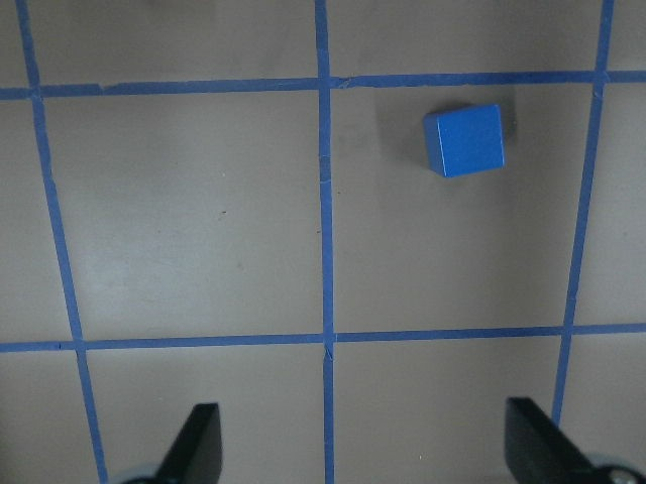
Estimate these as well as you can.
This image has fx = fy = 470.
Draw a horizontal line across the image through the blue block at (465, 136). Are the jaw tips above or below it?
below
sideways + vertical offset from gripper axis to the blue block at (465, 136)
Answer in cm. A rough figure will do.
right by 10 cm / up by 12 cm
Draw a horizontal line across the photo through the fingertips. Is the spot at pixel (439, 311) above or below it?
above
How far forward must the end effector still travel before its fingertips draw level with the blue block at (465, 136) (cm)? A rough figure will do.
22 cm
